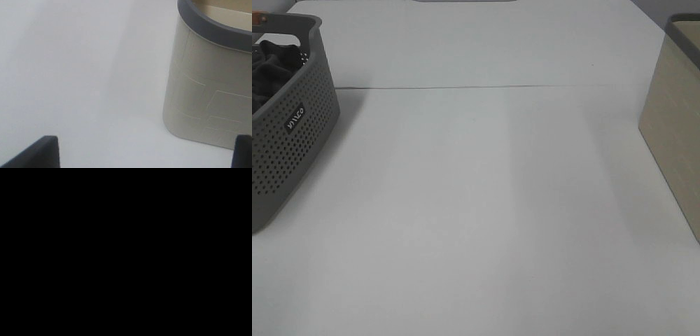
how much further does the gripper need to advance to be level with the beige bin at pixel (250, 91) 15.8 cm
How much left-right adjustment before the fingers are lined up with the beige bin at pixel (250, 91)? right 10.5 cm
